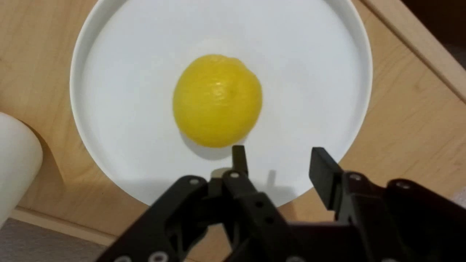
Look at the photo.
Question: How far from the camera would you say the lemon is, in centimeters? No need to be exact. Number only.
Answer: 18

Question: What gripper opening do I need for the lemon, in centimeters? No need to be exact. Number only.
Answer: 7

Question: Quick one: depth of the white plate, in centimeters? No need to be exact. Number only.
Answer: 22

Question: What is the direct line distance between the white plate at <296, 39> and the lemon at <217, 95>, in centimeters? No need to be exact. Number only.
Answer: 9

